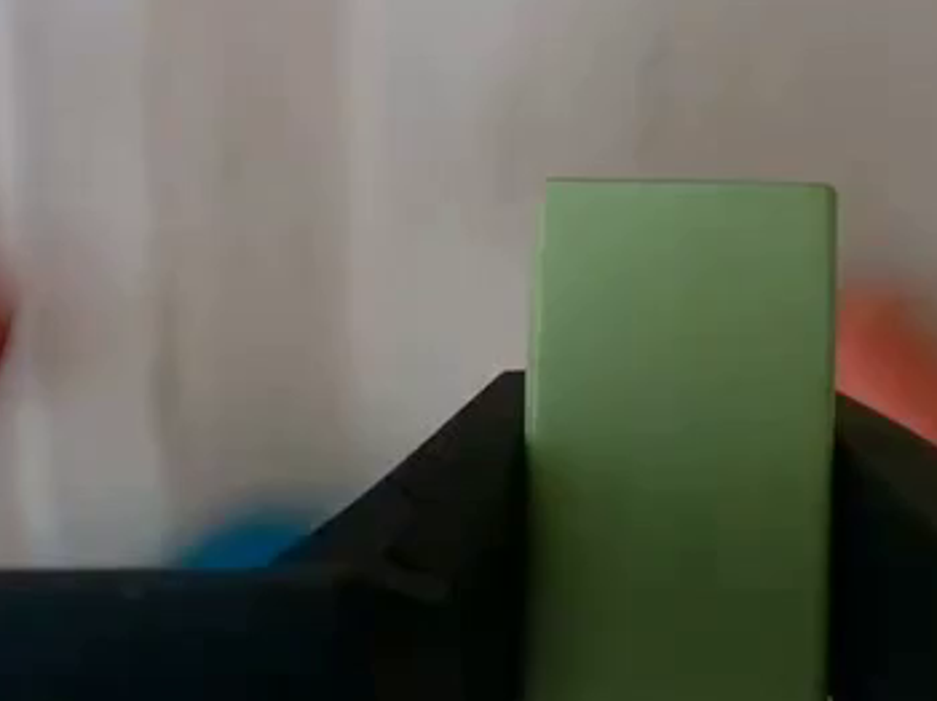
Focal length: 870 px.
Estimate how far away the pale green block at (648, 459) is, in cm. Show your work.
Actual size ≈ 2.8 cm
Edge pixels: (532, 458), (829, 463)
Size in the image = √((829 - 532)² + (463 - 458)²) = 297 px
Depth = focal length · actual size / size in the image = 870 · 2.8 / 297 = 8.2 cm
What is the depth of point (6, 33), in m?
0.210
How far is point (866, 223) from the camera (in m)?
0.207
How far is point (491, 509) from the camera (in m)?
0.071
